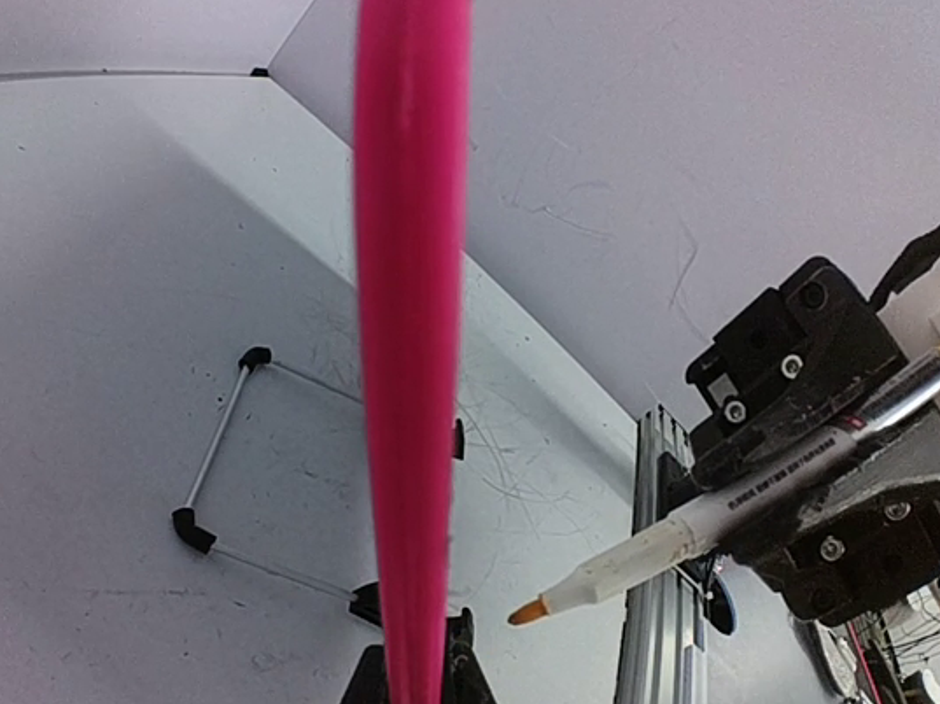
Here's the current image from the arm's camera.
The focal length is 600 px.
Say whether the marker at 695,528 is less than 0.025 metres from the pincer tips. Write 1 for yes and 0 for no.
0
